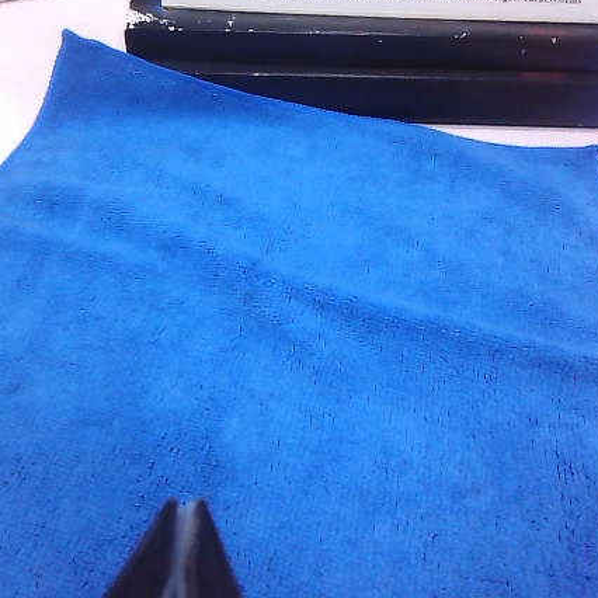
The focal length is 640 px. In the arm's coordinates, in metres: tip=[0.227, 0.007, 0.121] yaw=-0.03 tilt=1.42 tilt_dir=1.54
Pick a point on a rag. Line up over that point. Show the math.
Rag: pixel (266, 347)
Going straight down, the gripper lands: below the image
Gap right in the image ≈ 0.015 m
Gap up in the image ≈ 0.120 m
Image right, in the arm's axes = (cos(yaw), sin(yaw)) = (cos(-0.03), sin(-0.03)) = (1.000, -0.030)
Image up, in the arm's axes = (-sin(yaw), cos(yaw)) = (0.030, 1.000)
Move = gap right * image right + gap up * image up = 0.015 * (1.000, -0.030) + 0.120 * (0.030, 1.000) = (0.019, 0.120) m
Goal = tip + move = (0.227, 0.007) + (0.019, 0.120) = (0.246, 0.127) m
Length of the move = sqrt(0.019^2 + 0.120^2) = 0.121 m
Lined up before the move (within 0.02 m)? 0.121 >= 0.02, so no
